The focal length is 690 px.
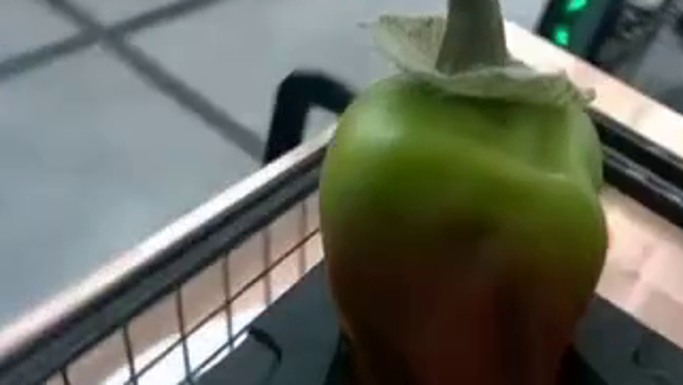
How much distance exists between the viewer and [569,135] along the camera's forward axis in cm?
7.6

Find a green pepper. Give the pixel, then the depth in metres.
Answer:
(462, 188), 0.069 metres

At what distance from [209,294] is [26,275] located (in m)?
1.085

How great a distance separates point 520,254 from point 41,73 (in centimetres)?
195.2

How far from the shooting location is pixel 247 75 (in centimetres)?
198.1

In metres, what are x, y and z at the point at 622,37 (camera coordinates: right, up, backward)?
(0.864, 0.477, -2.051)

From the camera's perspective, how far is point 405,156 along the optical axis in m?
0.070

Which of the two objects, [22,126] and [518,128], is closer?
[518,128]

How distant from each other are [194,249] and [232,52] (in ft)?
5.448

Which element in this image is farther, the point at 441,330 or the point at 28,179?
the point at 28,179

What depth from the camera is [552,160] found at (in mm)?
73

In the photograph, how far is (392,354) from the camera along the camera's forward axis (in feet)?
0.248

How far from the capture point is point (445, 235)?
2.76 inches

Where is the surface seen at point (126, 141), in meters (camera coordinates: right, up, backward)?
(-0.520, 0.126, -1.698)

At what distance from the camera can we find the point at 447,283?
0.234ft

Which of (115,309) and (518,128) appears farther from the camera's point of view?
(115,309)

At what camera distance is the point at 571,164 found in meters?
0.073
